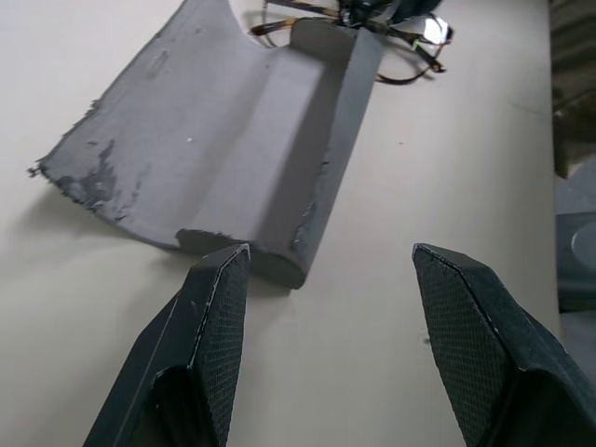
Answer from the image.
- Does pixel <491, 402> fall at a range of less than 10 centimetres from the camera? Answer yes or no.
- yes
